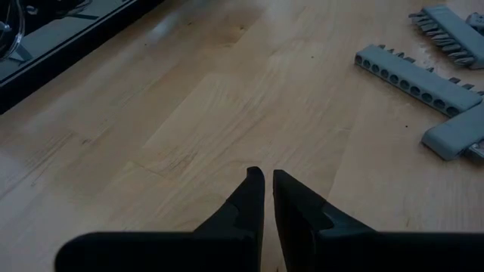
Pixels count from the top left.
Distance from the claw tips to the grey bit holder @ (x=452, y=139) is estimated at 4.5 inches.
